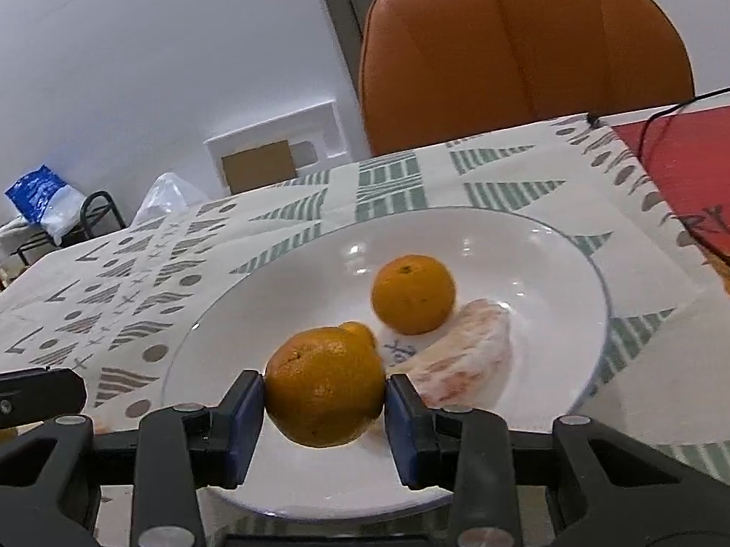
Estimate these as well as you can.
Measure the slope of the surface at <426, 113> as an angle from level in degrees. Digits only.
68
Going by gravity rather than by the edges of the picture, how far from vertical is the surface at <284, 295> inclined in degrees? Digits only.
50
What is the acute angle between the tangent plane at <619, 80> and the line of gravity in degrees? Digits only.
15
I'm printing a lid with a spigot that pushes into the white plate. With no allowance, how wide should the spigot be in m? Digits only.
0.19
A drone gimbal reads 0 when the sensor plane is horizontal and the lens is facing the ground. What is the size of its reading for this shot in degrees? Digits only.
59
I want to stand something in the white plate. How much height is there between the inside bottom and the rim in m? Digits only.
0.03
